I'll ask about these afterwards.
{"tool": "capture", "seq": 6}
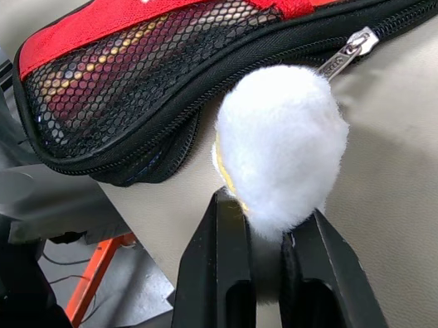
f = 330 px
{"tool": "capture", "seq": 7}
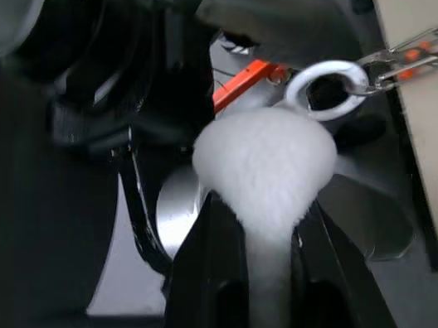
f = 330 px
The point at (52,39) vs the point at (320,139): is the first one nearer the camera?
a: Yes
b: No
b
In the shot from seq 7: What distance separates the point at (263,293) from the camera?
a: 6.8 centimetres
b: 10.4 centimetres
a
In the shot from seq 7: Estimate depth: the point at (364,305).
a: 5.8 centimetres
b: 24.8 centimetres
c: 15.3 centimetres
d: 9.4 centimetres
a
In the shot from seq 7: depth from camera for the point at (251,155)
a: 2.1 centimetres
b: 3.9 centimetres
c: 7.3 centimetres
c
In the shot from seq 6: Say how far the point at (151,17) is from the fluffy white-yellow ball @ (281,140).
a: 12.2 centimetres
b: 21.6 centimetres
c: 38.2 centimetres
a
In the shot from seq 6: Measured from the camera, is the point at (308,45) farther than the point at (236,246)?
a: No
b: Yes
b
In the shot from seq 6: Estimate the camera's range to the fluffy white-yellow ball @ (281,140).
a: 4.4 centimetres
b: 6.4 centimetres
b
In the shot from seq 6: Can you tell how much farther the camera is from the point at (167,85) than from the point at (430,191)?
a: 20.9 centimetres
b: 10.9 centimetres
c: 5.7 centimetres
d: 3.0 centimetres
d
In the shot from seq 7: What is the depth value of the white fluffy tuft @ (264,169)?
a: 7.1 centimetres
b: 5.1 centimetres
a
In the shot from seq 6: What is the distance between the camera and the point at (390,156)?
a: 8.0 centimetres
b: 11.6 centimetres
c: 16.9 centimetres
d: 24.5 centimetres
b
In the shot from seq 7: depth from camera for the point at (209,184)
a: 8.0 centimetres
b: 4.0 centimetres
a
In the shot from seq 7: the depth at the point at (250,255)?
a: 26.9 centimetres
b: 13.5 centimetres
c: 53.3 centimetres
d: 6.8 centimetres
d
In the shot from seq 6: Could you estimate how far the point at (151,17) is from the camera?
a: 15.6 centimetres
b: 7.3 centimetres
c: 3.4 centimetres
a
